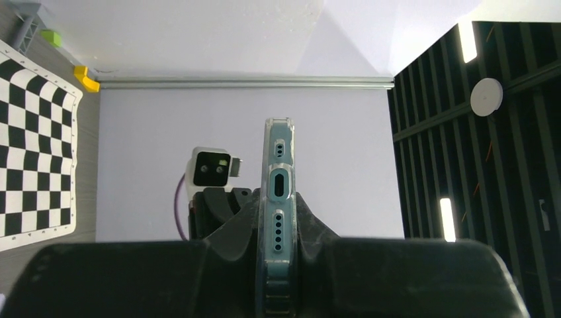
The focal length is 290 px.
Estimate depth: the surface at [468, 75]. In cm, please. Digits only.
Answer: 201.9
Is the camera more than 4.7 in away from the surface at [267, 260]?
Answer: no
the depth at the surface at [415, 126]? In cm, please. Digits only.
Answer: 263.0
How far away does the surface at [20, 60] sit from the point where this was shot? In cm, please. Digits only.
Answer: 47.3
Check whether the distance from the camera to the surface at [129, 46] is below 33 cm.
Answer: no
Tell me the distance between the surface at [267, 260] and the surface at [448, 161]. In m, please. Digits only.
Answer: 2.522
